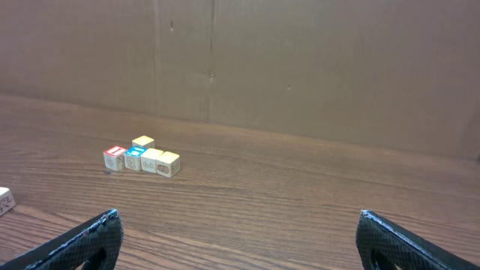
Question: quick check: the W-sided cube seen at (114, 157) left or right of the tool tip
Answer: left

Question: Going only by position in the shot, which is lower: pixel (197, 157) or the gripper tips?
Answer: the gripper tips

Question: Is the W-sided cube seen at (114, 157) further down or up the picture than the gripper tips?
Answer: up

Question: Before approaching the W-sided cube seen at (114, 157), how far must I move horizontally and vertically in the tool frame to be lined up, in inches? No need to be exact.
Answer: left by 8, then down by 5

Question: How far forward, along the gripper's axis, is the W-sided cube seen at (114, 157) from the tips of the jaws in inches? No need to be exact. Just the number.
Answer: 11

